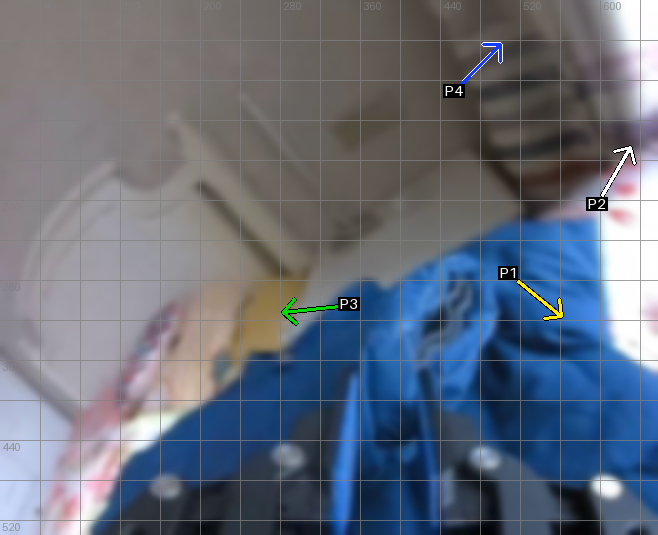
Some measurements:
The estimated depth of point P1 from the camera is 16.4 cm.
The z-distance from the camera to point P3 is 95.5 cm.
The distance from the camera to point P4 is 55.3 cm.
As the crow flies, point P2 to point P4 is 41.4 cm.
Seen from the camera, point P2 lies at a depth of 25.1 cm.
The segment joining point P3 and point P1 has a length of 82.5 cm.
